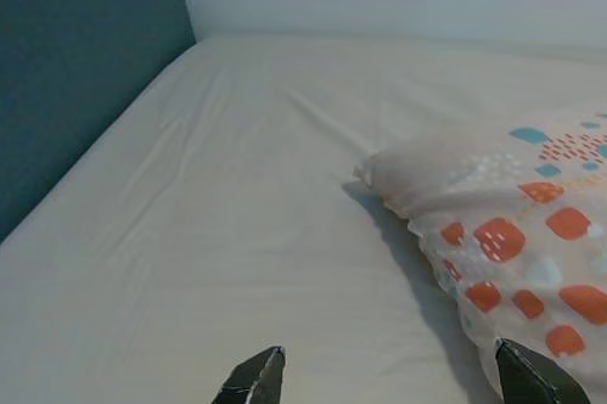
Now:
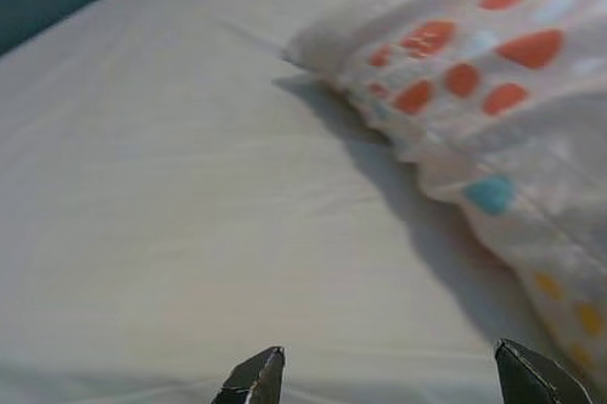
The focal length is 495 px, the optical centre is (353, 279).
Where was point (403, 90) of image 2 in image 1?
[474, 284]
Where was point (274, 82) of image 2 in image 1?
[342, 186]
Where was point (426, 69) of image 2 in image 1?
[496, 274]
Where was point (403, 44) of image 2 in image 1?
[476, 235]
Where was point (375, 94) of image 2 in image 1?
[448, 269]
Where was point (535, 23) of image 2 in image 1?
[596, 276]
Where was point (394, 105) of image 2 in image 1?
[466, 293]
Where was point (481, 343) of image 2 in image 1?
out of view
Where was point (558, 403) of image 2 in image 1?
on the gripper
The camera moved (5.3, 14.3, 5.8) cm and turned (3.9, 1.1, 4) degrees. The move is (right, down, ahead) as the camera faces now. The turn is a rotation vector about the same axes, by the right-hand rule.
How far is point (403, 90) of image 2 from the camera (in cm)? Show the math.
Match in image 1: (474, 284)
Lens distortion: small
Without the rotation = (474, 284) rotated by (-3.9, -1.1, -4) degrees = (465, 310)
Parallax in y = 310 − 90 = 220 px
Pixels from centre = 310 − 279 = 31 px
Depth = (focal length × move down − pixels from centre × move ahead) / parallax = (495 × 14.3 − 31 × 5.8) / 220 = (7078.5 − 179.8) / 220 = 6898.7 / 220 = 31.4 cm
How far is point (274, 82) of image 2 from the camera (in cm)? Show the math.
Match in image 1: (342, 186)
Lens distortion: small
Without the rotation = (342, 186) rotated by (-3.9, -1.1, -4) degrees = (327, 222)
Parallax in y = 222 − 82 = 140 px
Pixels from centre = 222 − 279 = -57 px
Depth = (focal length × move down − pixels from centre × move ahead) / parallax = (495 × 14.3 − (-57) × 5.8) / 140 = (7078.5 − (-330.6)) / 140 = 7409.1 / 140 = 52.9 cm
